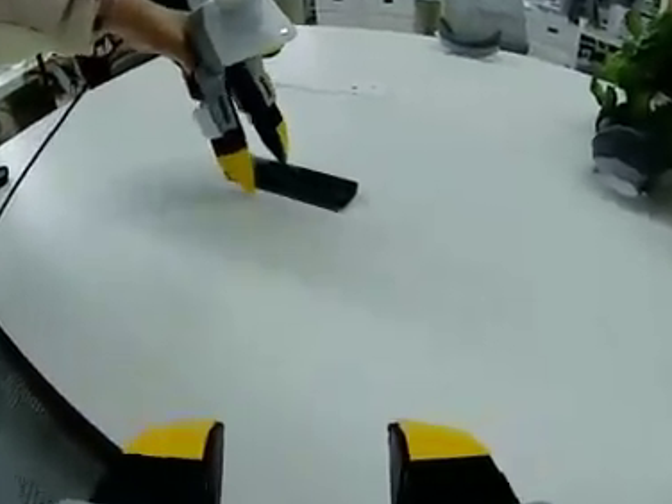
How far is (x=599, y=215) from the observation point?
35.2cm

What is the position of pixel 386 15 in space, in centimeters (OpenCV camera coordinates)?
(38.1, -162.9, 221.4)

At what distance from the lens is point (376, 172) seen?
0.402m

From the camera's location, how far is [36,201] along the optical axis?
396 millimetres

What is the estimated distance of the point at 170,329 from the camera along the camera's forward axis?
10.11 inches

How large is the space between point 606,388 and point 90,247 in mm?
474

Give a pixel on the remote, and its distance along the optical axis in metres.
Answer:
(308, 188), 0.362 metres

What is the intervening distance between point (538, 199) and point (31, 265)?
0.557 meters

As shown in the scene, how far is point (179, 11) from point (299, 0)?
3.011m

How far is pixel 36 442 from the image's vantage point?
0.177m

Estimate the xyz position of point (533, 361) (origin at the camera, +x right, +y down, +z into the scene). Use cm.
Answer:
(14.1, 7.7, 23.3)

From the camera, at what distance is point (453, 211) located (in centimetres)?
35.3

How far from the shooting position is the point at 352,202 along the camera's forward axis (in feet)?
1.191

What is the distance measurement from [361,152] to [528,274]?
237 millimetres

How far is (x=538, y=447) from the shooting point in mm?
187

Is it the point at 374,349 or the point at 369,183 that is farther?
the point at 369,183

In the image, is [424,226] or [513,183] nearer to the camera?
[424,226]
